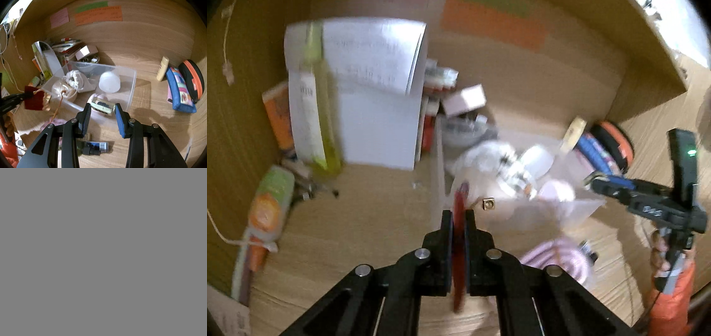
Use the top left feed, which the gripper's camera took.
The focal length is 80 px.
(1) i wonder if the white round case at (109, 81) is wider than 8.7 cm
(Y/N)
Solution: N
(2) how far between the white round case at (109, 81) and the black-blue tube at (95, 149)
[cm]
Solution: approx. 17.9 cm
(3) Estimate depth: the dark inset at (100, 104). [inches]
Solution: approx. 4.6 in
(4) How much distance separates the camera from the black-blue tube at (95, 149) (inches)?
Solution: approx. 5.1 in
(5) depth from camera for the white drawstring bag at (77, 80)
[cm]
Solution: approx. 21.3 cm
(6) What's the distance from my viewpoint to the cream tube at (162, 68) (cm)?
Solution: approx. 22.7 cm
